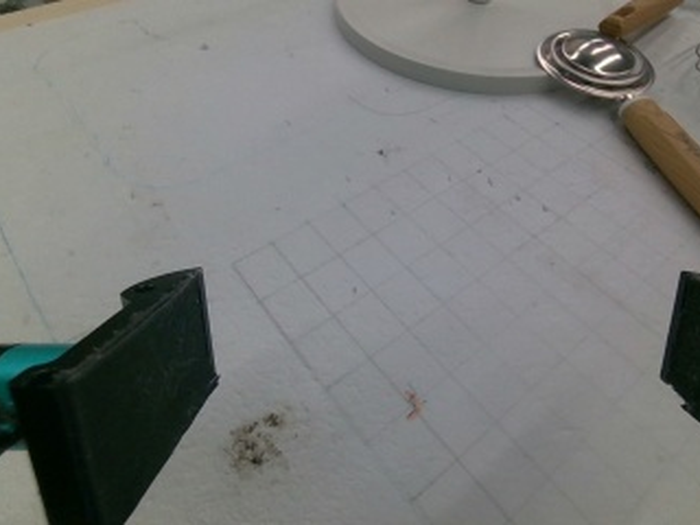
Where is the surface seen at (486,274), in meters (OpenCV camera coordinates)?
(0.060, 0.005, 0.203)

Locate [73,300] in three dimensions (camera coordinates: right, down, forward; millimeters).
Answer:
(-111, 15, 200)

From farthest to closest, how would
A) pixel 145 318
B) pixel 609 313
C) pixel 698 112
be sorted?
pixel 698 112
pixel 609 313
pixel 145 318

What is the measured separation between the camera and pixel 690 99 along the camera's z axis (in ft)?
0.922

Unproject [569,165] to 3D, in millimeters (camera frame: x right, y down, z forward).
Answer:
(118, -52, 245)

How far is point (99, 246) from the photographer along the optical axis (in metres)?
0.217

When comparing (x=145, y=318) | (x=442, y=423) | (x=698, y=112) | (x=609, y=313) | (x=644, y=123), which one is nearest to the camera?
(x=145, y=318)

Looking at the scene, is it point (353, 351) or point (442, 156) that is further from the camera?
point (442, 156)

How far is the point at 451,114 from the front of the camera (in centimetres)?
27.2

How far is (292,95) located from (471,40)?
12.3cm

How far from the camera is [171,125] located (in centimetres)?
26.8

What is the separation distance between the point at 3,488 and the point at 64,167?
155 mm

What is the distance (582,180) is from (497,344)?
0.370ft

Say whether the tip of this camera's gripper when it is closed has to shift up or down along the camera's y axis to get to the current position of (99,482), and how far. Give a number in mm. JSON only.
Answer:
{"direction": "down", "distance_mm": 20}

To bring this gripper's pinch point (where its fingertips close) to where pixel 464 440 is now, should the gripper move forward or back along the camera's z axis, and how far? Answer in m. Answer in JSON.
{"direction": "forward", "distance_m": 0.048}

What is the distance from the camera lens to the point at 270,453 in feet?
0.527

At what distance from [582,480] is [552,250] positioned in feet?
0.325

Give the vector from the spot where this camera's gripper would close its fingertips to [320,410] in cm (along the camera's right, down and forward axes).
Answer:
(-2.9, 4.5, 5.7)

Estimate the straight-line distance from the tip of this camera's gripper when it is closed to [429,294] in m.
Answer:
0.087

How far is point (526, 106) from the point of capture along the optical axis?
0.910ft

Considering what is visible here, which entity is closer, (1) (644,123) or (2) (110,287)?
(2) (110,287)

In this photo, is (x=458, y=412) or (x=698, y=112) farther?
(x=698, y=112)

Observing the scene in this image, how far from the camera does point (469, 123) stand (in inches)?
10.51

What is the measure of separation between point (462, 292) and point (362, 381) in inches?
2.28

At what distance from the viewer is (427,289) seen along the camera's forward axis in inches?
7.83

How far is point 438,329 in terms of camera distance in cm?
18.8

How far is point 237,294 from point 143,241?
5.4 cm
